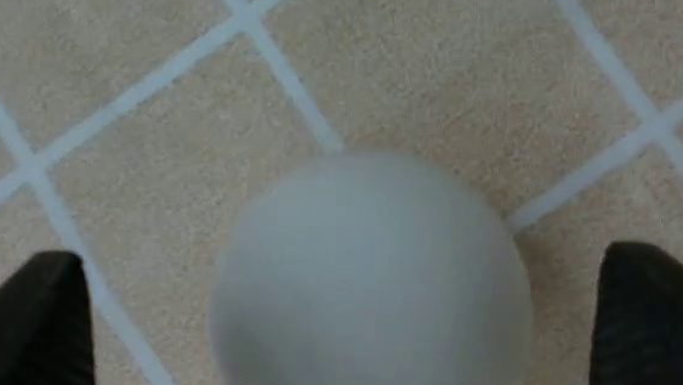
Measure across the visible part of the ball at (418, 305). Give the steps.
Real size: about 3.9 cm
Edges: (211, 305), (530, 305)
Apparent size = 530 - 211 = 319 px
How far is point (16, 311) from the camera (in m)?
0.10
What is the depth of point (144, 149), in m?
0.16
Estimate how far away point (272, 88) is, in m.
0.16
